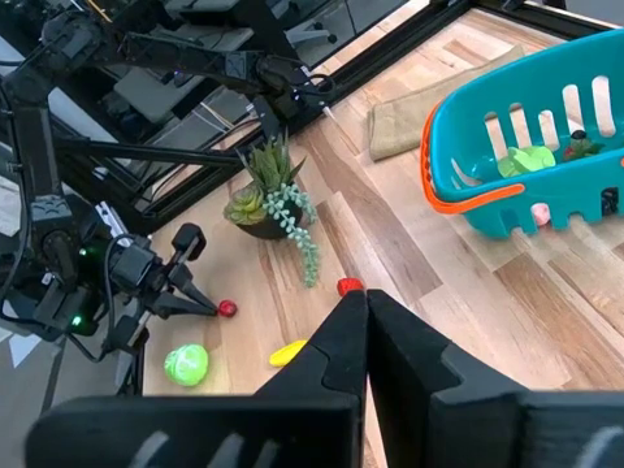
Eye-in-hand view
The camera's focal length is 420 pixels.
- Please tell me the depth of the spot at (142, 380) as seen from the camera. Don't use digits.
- Fifty-seven centimetres.
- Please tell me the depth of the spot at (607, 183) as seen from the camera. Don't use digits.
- Thirty-two centimetres.
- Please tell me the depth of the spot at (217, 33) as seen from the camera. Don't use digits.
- One hundred nineteen centimetres.
